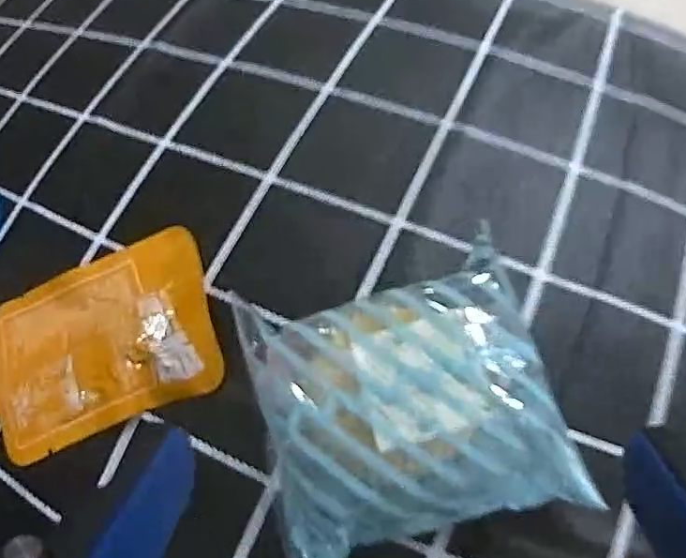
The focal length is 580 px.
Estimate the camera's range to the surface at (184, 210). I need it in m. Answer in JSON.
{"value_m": 0.202}
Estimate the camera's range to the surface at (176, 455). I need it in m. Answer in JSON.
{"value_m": 0.105}
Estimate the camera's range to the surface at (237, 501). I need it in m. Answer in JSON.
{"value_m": 0.158}
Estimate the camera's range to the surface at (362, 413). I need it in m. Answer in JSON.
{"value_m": 0.132}
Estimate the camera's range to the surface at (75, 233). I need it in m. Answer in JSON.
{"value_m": 0.203}
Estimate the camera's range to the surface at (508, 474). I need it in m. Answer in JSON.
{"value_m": 0.128}
